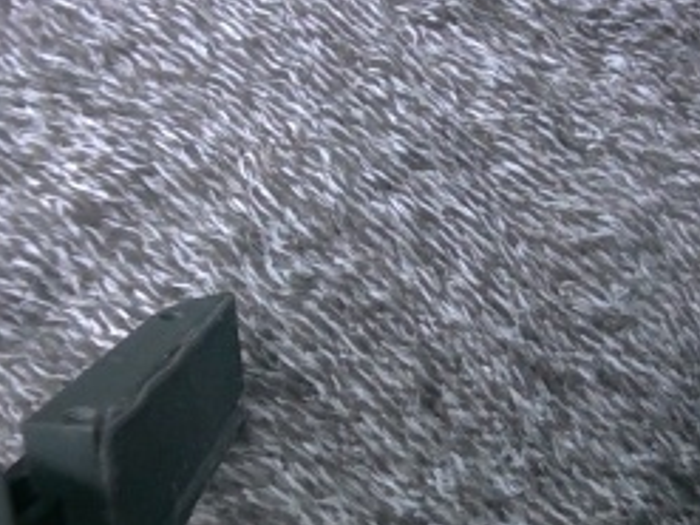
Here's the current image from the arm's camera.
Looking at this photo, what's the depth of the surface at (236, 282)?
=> 10.4 cm
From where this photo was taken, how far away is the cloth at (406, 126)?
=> 11.3 cm
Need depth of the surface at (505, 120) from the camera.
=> 11.0 cm
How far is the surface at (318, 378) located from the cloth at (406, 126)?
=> 4.8 cm
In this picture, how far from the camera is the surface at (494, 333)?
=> 9.4 cm
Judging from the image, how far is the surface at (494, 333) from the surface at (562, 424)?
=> 1.7 cm
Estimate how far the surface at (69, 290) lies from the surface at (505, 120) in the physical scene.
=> 8.0 cm
